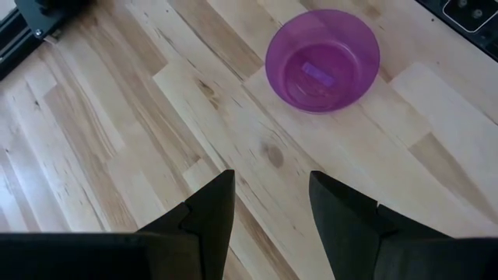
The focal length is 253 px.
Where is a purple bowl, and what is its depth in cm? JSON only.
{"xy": [323, 57], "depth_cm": 31.1}
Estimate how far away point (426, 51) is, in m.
0.288
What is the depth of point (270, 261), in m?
0.287
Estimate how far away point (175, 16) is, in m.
0.374
